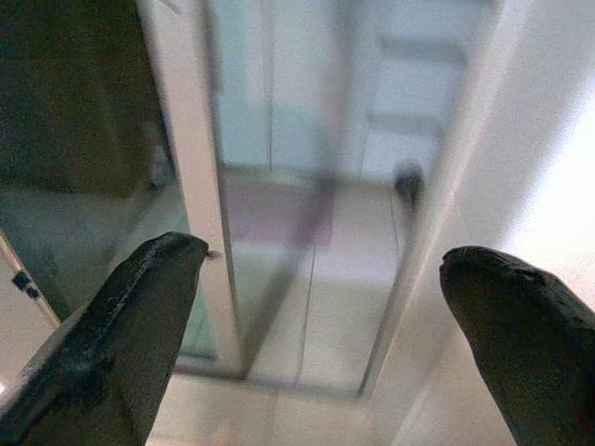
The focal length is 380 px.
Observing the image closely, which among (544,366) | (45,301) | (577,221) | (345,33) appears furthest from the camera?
(345,33)

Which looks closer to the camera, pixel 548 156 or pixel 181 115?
pixel 548 156

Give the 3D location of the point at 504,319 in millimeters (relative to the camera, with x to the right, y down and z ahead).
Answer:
(44, 22, 81)

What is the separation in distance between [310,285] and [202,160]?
62.1 centimetres

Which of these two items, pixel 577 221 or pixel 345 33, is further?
pixel 345 33

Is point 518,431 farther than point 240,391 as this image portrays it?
No

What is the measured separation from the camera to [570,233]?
266 millimetres

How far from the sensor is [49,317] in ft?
2.47

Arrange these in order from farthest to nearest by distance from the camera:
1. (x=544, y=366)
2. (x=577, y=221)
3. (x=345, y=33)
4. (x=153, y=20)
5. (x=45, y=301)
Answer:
(x=345, y=33)
(x=45, y=301)
(x=153, y=20)
(x=577, y=221)
(x=544, y=366)

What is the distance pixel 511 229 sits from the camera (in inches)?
11.70

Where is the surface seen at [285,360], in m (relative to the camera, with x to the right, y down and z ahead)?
(-0.026, 0.324, 0.858)

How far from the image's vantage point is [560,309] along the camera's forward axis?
2.66 inches

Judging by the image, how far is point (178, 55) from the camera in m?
0.38

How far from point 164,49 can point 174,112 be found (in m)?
0.07

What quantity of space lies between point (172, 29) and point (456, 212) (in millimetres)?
344

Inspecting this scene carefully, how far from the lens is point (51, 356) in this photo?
5.7 cm

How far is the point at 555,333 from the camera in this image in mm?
67

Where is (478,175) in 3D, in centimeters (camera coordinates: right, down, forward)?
(17.5, -4.2, 36.6)

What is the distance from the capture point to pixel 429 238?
476 millimetres

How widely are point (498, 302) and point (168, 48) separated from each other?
39.2 centimetres

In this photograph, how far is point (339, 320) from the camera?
0.93 metres

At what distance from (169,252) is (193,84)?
1.182ft

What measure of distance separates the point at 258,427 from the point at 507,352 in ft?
2.62
